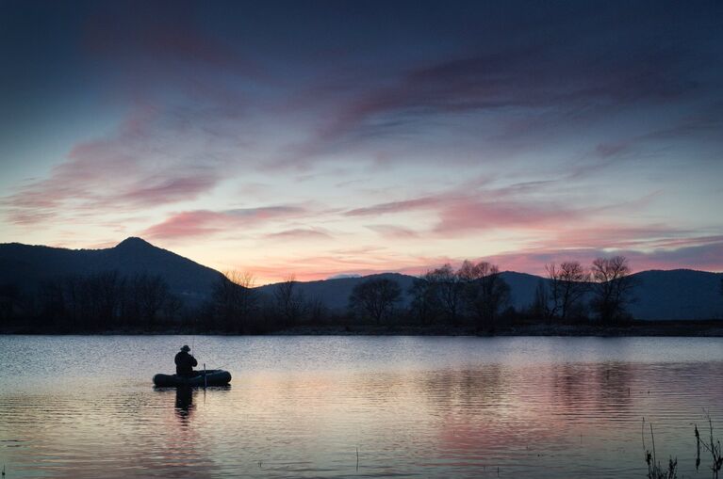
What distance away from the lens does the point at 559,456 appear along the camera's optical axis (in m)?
18.5

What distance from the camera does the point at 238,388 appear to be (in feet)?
117

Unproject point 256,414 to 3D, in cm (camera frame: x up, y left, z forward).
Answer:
(-705, 421, 2623)

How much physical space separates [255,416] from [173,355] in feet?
138

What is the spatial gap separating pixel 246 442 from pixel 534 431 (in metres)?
9.63

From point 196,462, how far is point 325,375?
26.1 m

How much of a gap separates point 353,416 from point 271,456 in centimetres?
760

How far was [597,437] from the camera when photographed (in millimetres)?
21266

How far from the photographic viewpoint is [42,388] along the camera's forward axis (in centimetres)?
3566

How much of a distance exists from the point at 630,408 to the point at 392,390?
40.1 feet

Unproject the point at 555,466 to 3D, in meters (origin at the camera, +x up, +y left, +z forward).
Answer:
(-6.04, -5.16, 17.36)

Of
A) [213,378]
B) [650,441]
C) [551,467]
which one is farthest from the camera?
[213,378]

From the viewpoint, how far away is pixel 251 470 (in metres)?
16.8

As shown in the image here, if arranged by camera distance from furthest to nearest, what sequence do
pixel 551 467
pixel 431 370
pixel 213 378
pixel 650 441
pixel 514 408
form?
pixel 431 370 → pixel 213 378 → pixel 514 408 → pixel 650 441 → pixel 551 467

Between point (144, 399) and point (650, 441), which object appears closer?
point (650, 441)

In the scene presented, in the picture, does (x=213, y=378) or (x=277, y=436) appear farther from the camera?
(x=213, y=378)

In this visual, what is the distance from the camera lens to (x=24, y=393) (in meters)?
33.1

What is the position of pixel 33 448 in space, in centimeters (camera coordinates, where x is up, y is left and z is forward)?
(-625, 979, 1948)

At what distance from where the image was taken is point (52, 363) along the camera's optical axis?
5334cm

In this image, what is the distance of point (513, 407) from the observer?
2805 centimetres

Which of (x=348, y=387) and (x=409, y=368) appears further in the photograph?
(x=409, y=368)

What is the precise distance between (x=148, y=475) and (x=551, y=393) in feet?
73.2

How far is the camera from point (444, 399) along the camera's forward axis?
101 ft
